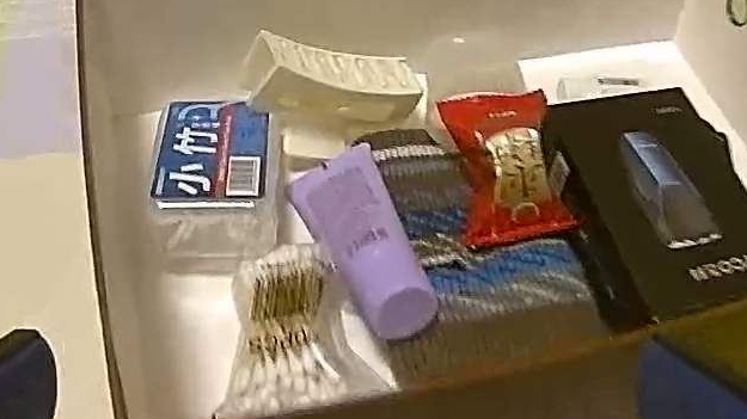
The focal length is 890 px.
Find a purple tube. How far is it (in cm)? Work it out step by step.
Position in the image: (366, 244)
Edges: (333, 267), (404, 230)
Size in pixels = √((404 − 333)² + (267 − 230)²) = 80 px
Actual size ≈ 3.2 cm
Distance from the camera = focal length × actual size / size in pixels = 890 × 3.2 / 80 = 35.6 cm
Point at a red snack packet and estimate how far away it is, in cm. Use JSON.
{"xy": [509, 172], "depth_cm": 37.8}
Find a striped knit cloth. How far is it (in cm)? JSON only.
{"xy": [467, 285], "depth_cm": 36.3}
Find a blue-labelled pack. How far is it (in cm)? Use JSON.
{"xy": [219, 172], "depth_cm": 37.4}
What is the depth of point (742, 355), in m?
0.274
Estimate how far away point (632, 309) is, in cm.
34.4
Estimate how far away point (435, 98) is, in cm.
43.6
